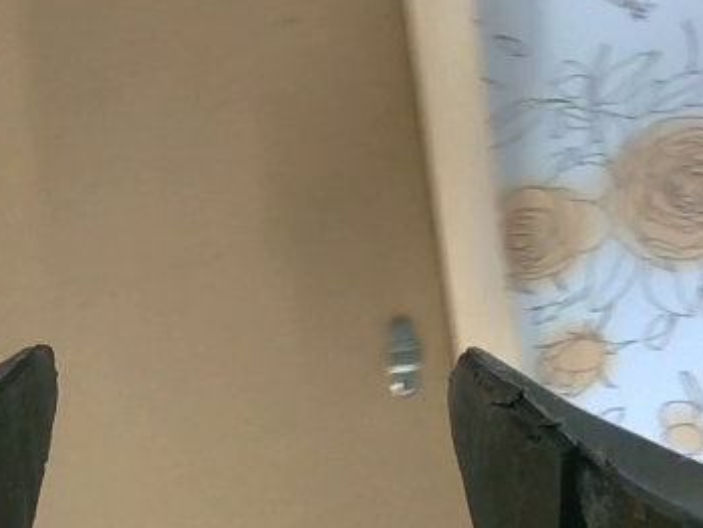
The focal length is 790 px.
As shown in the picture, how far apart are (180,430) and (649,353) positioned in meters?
0.140

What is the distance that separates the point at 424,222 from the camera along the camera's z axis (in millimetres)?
225

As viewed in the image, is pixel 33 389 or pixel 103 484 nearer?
pixel 33 389

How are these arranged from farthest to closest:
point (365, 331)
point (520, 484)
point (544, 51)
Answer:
point (365, 331) > point (544, 51) > point (520, 484)

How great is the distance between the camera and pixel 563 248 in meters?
0.224

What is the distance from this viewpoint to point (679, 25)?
0.209 meters

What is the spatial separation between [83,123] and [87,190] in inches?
0.77

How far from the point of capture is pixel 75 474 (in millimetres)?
253

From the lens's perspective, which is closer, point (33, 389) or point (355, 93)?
point (33, 389)

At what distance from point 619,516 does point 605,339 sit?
15.1cm

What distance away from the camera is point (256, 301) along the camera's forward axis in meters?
0.234

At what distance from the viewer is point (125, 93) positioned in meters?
0.222

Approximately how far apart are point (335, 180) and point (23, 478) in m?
0.126

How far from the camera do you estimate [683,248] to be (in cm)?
22.2

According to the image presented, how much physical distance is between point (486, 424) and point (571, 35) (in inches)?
4.80

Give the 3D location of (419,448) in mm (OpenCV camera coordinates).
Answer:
(20, 56, 241)

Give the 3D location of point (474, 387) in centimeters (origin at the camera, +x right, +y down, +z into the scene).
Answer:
(2.0, 2.1, 13.6)

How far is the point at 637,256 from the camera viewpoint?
22.3 centimetres

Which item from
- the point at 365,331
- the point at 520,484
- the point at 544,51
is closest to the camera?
the point at 520,484

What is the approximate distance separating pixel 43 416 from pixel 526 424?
0.269 ft

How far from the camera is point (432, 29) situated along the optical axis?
0.693 ft

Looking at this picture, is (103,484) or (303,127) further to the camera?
(103,484)

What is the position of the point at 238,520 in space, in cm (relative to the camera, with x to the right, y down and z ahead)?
(-3.7, 8.3, 25.2)
